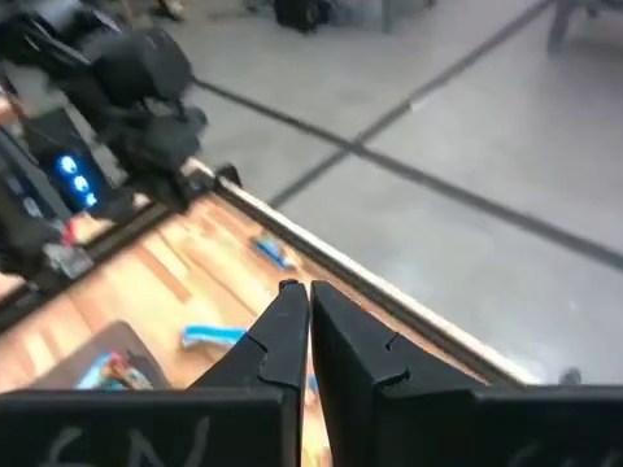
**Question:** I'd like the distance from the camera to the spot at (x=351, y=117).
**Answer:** 2.56 metres

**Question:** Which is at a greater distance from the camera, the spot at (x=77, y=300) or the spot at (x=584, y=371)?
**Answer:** The spot at (x=584, y=371)

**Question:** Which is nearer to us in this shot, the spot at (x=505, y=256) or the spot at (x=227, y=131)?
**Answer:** The spot at (x=505, y=256)

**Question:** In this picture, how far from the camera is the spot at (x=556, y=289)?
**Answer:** 1.60 metres

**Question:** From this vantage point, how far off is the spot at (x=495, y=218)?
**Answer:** 1.88 metres

